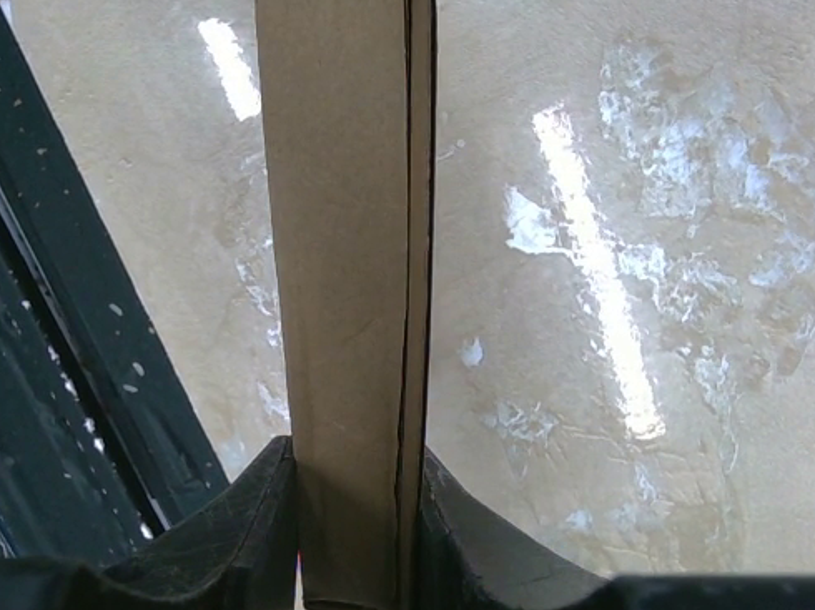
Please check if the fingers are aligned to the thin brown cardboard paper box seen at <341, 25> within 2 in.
no
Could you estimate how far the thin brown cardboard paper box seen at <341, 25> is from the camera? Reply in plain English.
About 3.8 in.
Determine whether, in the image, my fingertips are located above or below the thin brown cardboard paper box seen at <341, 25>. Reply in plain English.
The fingertips appear below the thin brown cardboard paper box seen at <341, 25> in the image.
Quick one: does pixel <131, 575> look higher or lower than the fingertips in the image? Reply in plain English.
In the image, pixel <131, 575> appears lower than the fingertips.
